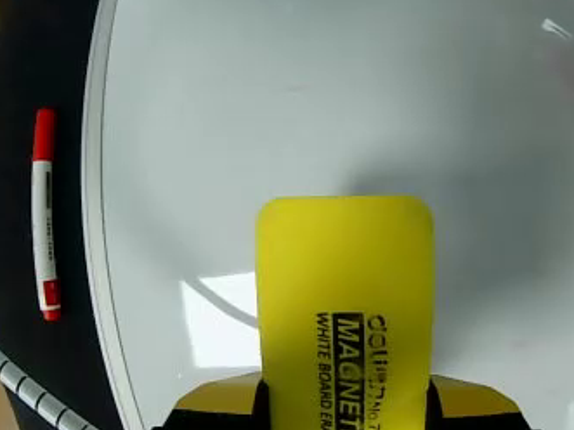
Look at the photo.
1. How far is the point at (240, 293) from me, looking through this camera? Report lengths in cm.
18.4 centimetres
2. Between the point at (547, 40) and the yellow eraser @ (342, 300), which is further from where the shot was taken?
The point at (547, 40)
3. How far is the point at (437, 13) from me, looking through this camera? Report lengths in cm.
16.9 centimetres
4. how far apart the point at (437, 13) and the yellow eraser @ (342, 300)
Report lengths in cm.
17.1 centimetres
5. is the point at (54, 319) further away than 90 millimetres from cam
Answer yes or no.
Yes
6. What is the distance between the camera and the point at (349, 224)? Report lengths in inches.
3.7 inches
